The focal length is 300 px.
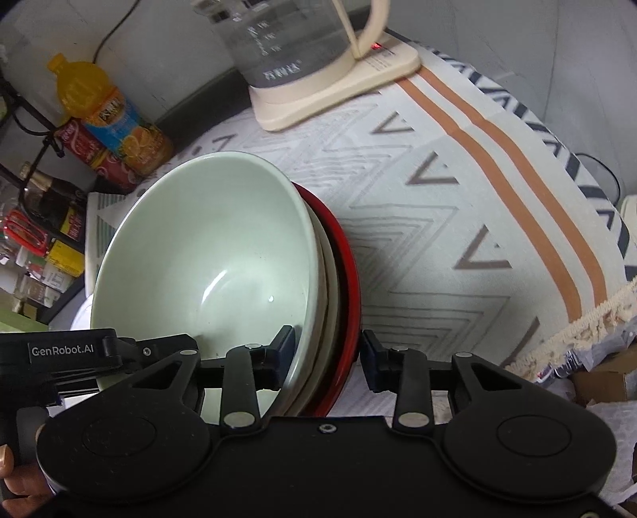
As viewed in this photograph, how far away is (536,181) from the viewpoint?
0.678 feet

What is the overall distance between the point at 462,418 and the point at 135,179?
57.6 cm

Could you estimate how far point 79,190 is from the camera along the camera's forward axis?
394mm

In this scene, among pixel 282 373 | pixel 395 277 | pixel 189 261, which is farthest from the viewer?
pixel 395 277

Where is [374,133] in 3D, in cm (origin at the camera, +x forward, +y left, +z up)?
(28.8, -4.9, 13.6)

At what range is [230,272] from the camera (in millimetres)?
188

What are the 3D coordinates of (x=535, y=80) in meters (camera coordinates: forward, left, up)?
(0.593, -0.622, 0.545)

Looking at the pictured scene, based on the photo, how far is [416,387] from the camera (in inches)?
2.78

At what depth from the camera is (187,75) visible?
15.38 inches

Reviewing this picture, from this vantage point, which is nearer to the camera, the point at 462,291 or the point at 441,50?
the point at 462,291

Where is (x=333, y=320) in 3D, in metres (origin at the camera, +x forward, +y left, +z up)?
(0.113, -0.002, -0.022)

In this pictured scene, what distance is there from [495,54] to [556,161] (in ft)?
1.815

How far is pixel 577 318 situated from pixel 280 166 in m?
0.323

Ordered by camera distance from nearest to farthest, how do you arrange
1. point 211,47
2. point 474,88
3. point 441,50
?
point 474,88 < point 211,47 < point 441,50

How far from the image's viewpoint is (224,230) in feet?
0.580

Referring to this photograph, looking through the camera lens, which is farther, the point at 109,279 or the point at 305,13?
the point at 305,13

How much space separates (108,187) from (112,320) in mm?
412

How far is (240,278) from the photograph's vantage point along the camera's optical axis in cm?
18.5

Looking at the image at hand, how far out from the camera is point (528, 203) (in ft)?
0.670

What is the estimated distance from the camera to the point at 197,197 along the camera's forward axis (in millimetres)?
162

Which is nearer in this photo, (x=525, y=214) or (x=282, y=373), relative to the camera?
(x=282, y=373)

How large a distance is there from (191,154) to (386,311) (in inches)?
14.65

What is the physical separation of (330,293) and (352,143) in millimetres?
223
